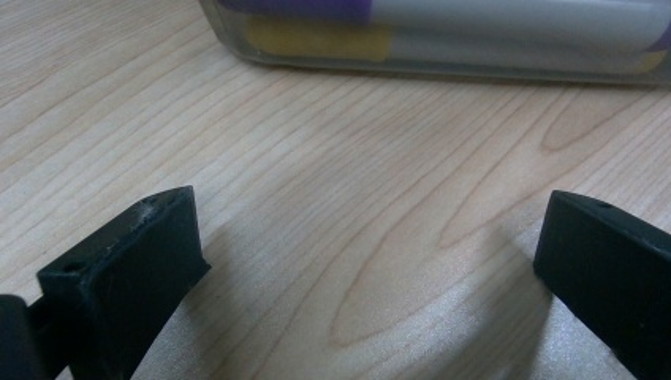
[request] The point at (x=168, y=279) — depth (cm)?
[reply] Approx. 7.2 centimeters
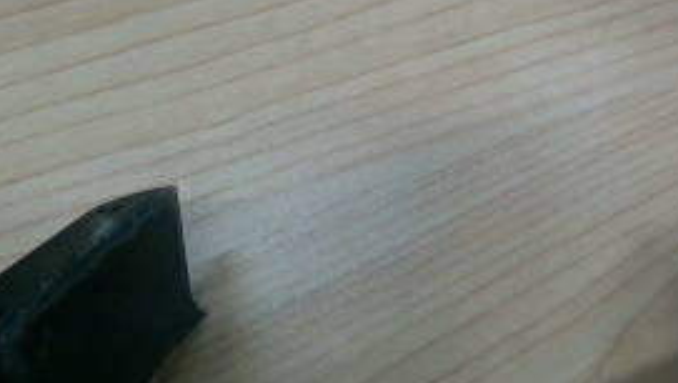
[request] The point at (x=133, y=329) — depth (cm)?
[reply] Approx. 7.5 centimeters
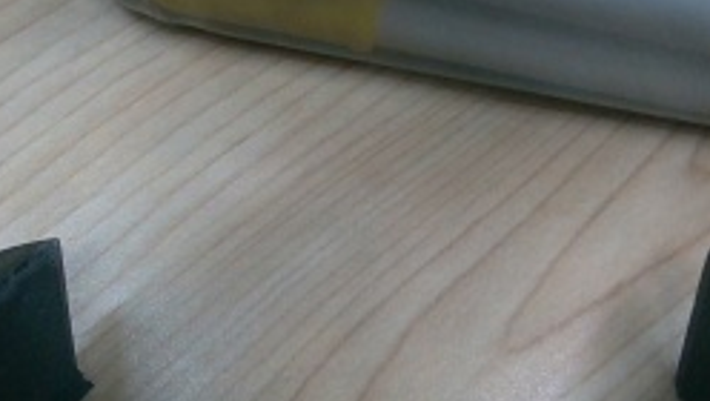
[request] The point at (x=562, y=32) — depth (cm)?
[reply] Approx. 10.9 centimeters
